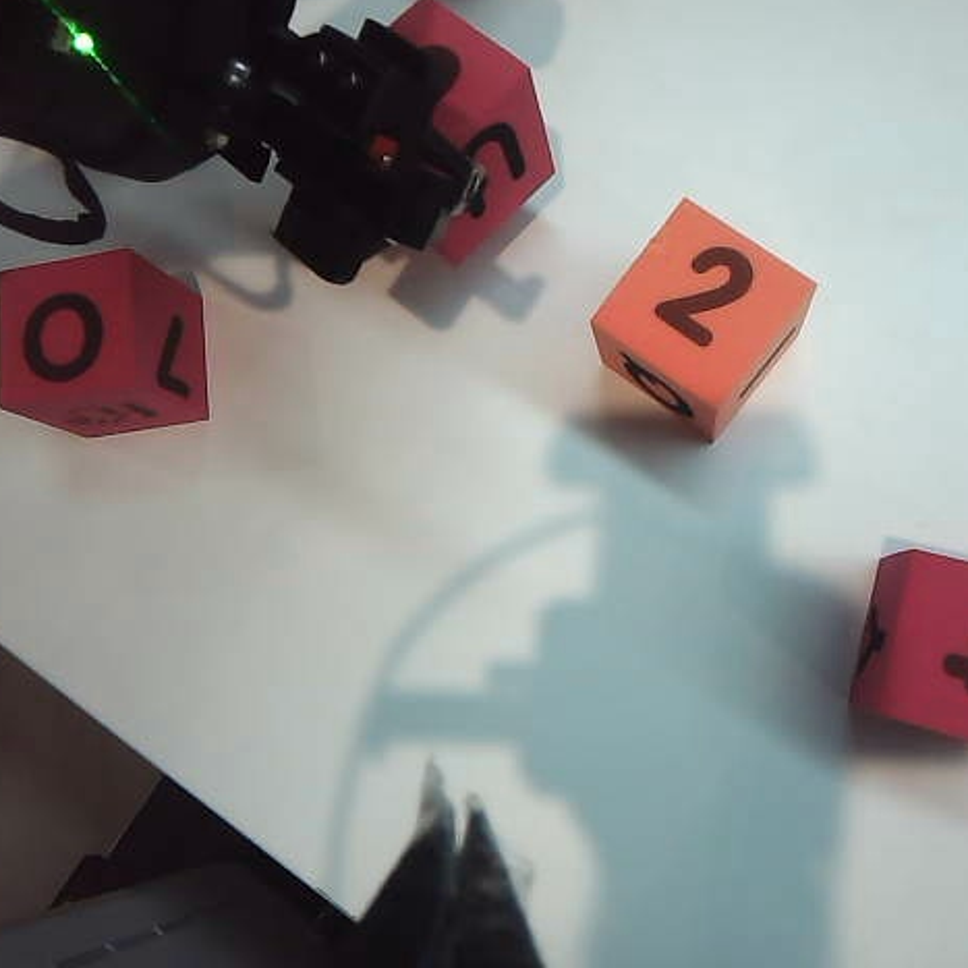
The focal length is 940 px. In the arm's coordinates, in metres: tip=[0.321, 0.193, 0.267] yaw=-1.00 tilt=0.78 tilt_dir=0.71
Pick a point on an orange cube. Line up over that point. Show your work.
Orange cube: at (705, 309)
Where the gripper would land: (620, 724)
Gap right in the image ≈ 0.031 m
Gap up in the image ≈ 0.128 m
Image right, in the arm's axes = (cos(yaw), sin(yaw)) = (cos(-1.00), sin(-1.00)) = (0.540, -0.841)
Image up, in the arm's axes = (-sin(yaw), cos(yaw)) = (0.841, 0.540)
Move = gap right · image right + gap up · image up = 0.031 · (0.540, -0.841) + 0.128 · (0.841, 0.540) = (0.124, 0.043) m
Goal = tip + move = (0.321, 0.193) + (0.124, 0.043) = (0.445, 0.236) m
Length of the move = √(0.124² + 0.043²) = 0.131 m
Lined up already (within 0.02 m)? 0.131 ≥ 0.02, so no
